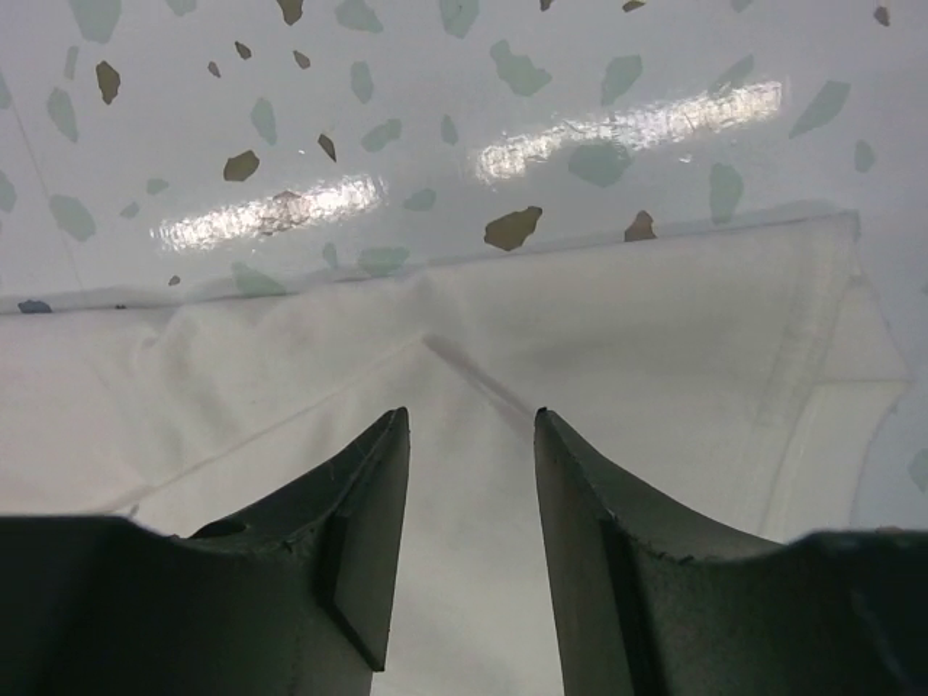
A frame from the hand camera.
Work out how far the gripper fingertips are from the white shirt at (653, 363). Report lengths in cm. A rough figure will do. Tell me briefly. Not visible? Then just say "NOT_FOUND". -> 7cm in a straight line.
